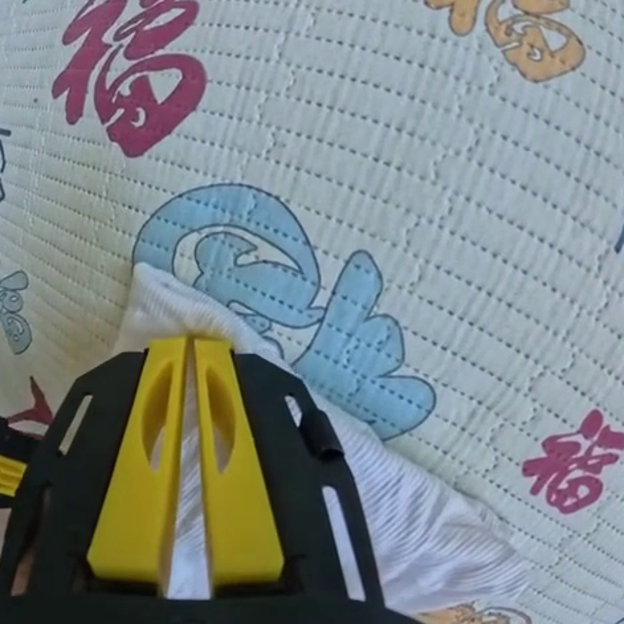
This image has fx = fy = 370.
1. How far is the spot at (378, 334) from me, looking through this camera? I need it in millimeters. A rough figure will do. Digits only.
144
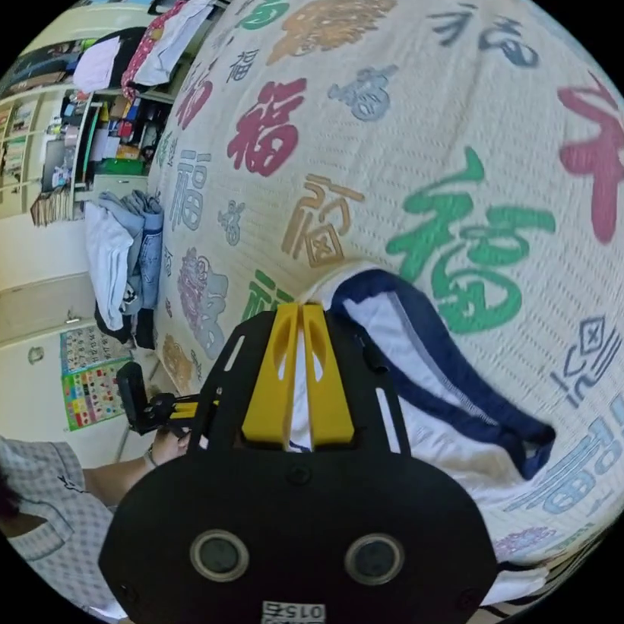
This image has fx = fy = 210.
2. How far is the spot at (350, 247) from me, looking through this camera? I need it in millimeters. A rough figure will do. Digits only.
152
